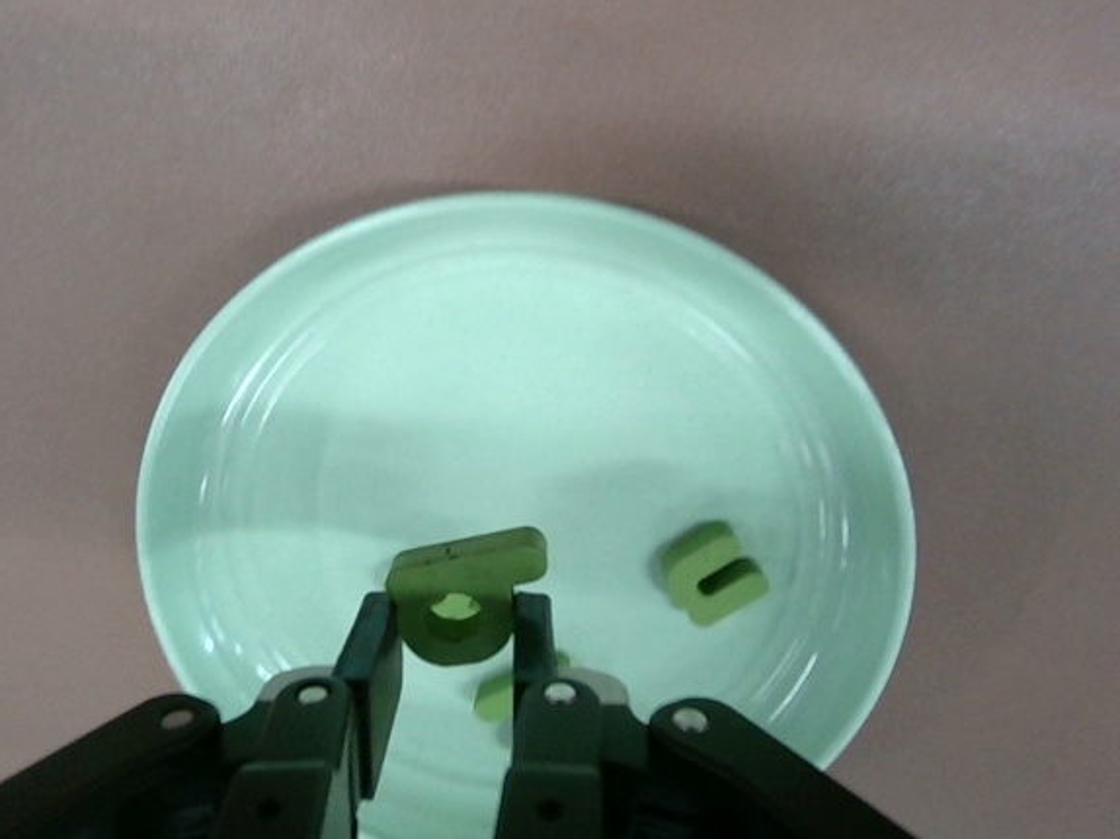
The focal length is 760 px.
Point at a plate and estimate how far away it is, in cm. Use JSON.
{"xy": [463, 365], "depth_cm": 20.3}
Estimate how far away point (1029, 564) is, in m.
0.21
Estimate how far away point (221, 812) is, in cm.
8.5
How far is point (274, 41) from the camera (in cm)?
18.6
